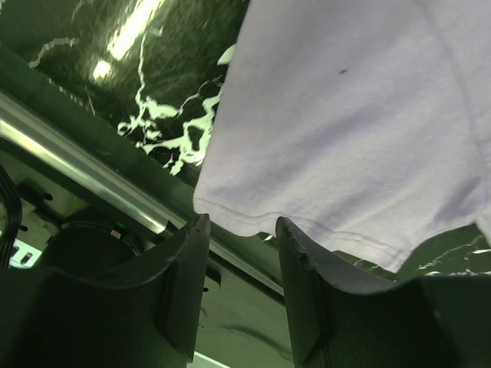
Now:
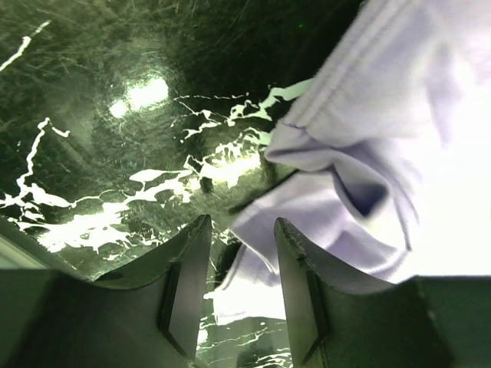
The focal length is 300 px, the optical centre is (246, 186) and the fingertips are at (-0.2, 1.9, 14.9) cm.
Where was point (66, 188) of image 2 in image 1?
[171, 93]
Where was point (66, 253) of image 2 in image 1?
[185, 172]
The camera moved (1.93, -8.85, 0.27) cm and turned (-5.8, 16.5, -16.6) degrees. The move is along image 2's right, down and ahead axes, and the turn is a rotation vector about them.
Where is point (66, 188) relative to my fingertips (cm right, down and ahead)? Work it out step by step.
Match in image 1: (171, 93)
Lens distortion: small
Corrected for the turn = (171, 93) rotated by (5.8, -16.5, 16.6) degrees = (106, 12)
Disparity in y = 12 - 188 = -176 px
Pixels from centre = 12 - 186 = -174 px
Depth = (focal length · move down - pixels from centre · move ahead) / disparity = (300 · (-8.85) - (-174) · 0.27) / (-176) = (-2655 - (-46.98)) / (-176) = -2608.02 / (-176) = 14.8 cm
Right of the camera = (x - centre x) · depth / focal length = (66 - 246) · 14.8 / 300 = -8.9 cm
Down from the camera = (y - centre y) · depth / focal length = (188 - 186) · 14.8 / 300 = 0.1 cm
From the fingertips = (right, down, depth) - fingertips = (-8.9, 0.1, 14.8) - (-0.2, 1.9, 14.9) = (-8.7, -1.8, -0.1) cm
Between the fingers? no
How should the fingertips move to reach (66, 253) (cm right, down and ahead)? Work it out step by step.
Match in image 1: (185, 172)
Lens distortion: small
Corrected for the turn = (185, 172) rotated by (5.8, -16.5, 16.6) degrees = (99, 106)
Disparity in y = 106 - 253 = -147 px
Pixels from centre = 106 - 186 = -80 px
Depth = (focal length · move down - pixels from centre · move ahead) / disparity = (300 · (-8.85) - (-80) · 0.27) / (-147) = (-2655 - (-21.6)) / (-147) = -2633.4 / (-147) = 17.9 cm
Right of the camera ≈ -10.9 cm
Down from the camera ≈ 4.0 cm
From the fingertips = (right, down, depth) - fingertips = (-10.9, 4.0, 17.9) - (-0.2, 1.9, 14.9) = (-10.7, 2.1, 3.0) cm
Between the fingers? no
